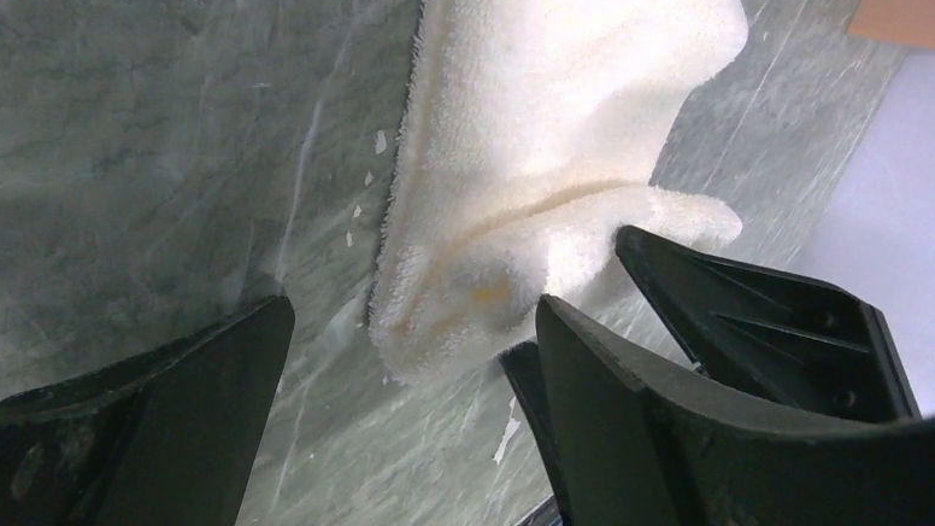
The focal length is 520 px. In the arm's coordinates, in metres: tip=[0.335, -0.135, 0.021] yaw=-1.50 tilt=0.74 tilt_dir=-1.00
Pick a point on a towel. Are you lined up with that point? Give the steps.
Towel: pixel (575, 36)
Spot straight below the gripper: (361, 264)
Gap right in the image ≈ 0.067 m
Gap up in the image ≈ 0.063 m
Image right, in the arm's axes = (cos(yaw), sin(yaw)) = (cos(-1.50), sin(-1.50)) = (0.071, -0.997)
Image up, in the arm's axes = (-sin(yaw), cos(yaw)) = (0.997, 0.071)
Move = gap right · image right + gap up · image up = 0.067 · (0.071, -0.997) + 0.063 · (0.997, 0.071) = (0.068, -0.062) m
New position = tip + move = (0.335, -0.135) + (0.068, -0.062) = (0.403, -0.197) m
Distance to move = √(0.068² + (-0.062)²) = 0.092 m
Lined up (within 0.02 m)? 0.092 ≥ 0.02, so no
